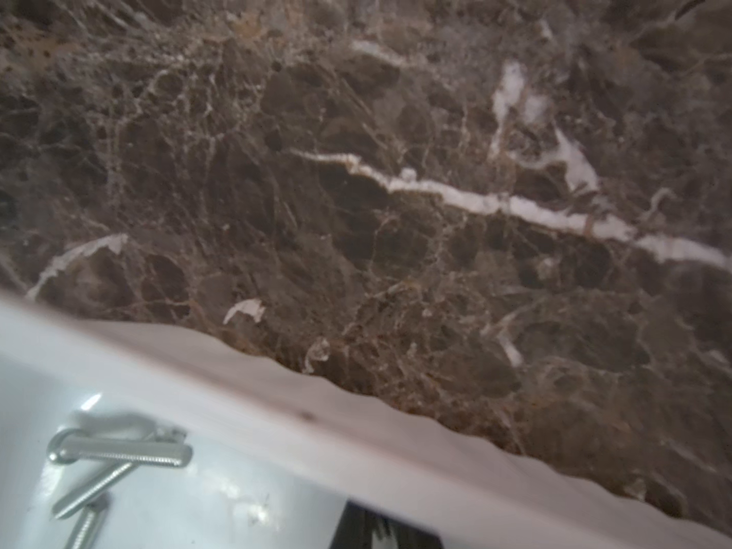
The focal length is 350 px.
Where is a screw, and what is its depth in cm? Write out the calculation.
Location: (70, 446)
Endpoints: (48, 445), (192, 450)
Apparent size = √((192 − 48)² + (450 − 445)²) = 144 px
Actual size ≈ 4.0 cm
Depth = focal length × actual size ÷ apparent size = 350 × 4.0 ÷ 144 = 9.7 cm
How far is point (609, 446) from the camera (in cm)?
10.5
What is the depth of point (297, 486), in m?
0.10
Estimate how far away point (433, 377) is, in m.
0.11
